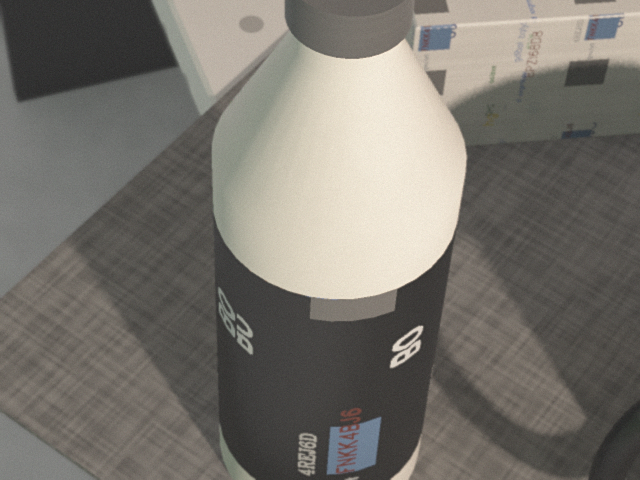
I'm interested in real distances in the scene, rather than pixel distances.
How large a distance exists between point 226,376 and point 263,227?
0.086 metres

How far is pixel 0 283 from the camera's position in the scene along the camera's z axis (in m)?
1.290

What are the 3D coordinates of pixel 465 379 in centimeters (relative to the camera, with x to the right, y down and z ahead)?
(4.9, 4.7, 51.8)

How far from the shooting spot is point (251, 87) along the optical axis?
37.9cm

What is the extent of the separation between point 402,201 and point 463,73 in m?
0.190

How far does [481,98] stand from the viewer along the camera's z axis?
1.851 ft

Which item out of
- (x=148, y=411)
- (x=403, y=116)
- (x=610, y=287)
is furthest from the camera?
(x=610, y=287)

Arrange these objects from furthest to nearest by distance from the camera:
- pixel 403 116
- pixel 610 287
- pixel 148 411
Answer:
pixel 610 287
pixel 148 411
pixel 403 116

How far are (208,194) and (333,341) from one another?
17.4 cm

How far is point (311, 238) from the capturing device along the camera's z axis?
373mm

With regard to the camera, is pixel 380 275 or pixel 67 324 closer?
pixel 380 275

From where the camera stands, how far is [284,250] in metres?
0.378

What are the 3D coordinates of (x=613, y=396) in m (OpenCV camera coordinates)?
(0.099, 0.053, 0.516)

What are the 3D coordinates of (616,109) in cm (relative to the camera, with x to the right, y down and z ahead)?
(11.2, -4.9, 57.9)

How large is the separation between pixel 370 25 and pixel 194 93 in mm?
297

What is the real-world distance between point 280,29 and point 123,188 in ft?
0.348

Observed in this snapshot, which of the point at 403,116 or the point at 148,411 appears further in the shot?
the point at 148,411

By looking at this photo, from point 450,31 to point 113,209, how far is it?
0.138 m

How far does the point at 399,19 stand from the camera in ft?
1.129

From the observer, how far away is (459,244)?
1.821 ft

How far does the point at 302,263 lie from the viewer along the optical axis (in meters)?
0.380

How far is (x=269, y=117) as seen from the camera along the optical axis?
36.8cm

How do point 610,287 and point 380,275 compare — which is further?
point 610,287
